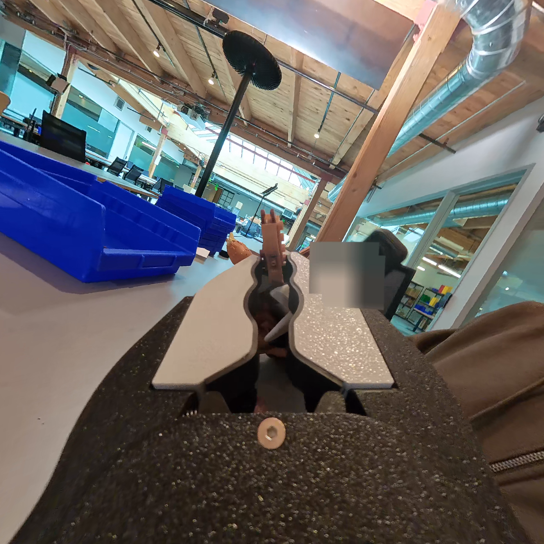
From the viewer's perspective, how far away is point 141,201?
0.489m

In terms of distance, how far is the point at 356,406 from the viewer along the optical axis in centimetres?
6.0

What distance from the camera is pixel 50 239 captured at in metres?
0.294

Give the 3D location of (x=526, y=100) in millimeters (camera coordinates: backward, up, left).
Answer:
(-2256, 1656, -2452)

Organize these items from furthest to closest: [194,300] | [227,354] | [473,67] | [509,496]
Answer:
[473,67] → [509,496] → [194,300] → [227,354]

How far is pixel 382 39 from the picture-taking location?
1.857 m

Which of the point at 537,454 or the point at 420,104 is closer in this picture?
the point at 537,454

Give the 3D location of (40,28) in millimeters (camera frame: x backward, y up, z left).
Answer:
(-5060, 5180, 4921)

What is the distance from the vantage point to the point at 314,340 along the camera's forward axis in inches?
2.96

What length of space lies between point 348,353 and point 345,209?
1.872 metres

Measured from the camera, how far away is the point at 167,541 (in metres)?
0.037

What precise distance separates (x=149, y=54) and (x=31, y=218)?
22.039 ft

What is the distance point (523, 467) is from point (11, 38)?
907.5 centimetres

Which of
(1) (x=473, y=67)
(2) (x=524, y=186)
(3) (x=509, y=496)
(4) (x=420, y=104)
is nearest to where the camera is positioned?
(3) (x=509, y=496)

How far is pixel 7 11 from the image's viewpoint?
4937 millimetres

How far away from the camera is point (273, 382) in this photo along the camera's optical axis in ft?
0.909

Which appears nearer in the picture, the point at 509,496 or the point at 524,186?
the point at 509,496

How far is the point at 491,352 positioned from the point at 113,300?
45.6 cm

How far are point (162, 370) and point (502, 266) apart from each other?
2.553 meters

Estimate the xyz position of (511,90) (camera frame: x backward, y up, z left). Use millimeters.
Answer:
(-2432, 1883, -2480)

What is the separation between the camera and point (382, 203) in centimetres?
476.1

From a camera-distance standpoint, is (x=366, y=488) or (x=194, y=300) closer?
(x=366, y=488)

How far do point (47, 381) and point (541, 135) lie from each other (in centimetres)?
318.9
